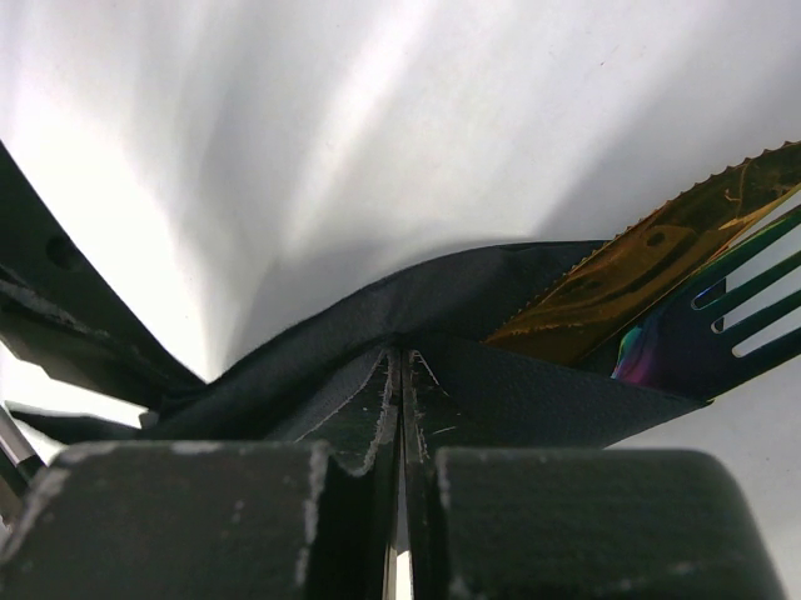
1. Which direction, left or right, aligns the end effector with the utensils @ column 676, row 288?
Right
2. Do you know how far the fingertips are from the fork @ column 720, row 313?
8.4 cm
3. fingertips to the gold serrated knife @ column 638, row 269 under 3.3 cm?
Nope
